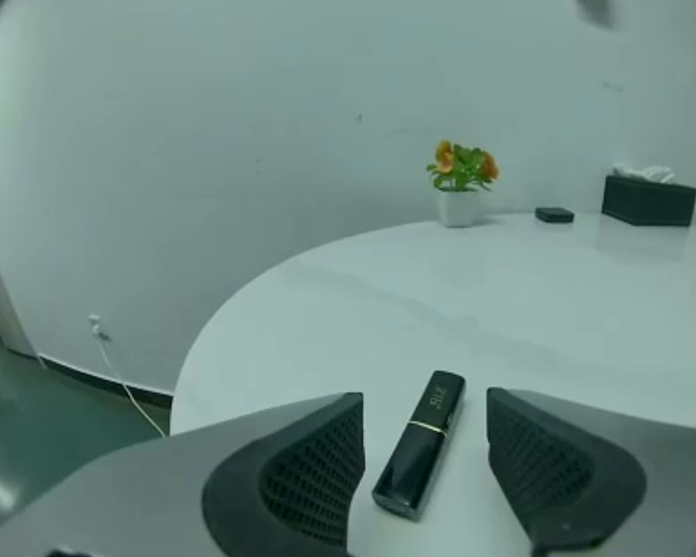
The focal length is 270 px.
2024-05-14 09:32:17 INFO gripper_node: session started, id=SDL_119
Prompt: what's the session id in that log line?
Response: SDL_119

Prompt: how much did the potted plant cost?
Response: Can't tell from the photo.

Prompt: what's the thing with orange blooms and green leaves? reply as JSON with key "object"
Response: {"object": "small potted flower plant"}

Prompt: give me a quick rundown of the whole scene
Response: A gripper with two dark, textured fingers is over a white table with a rounded edge, and a black lipstick-like tube with a gold band lies between the fingers. Further back are a flower in a white pot, a small dark box and a black tissue box, against a plain pale wall. A white cable runs from a wall outlet down toward the green floor on the left.

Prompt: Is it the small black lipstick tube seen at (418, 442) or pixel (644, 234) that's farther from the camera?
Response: Pixel (644, 234).

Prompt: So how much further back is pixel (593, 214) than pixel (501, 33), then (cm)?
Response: 8.1 centimeters.

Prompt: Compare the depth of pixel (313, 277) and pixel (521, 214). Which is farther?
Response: Pixel (521, 214).

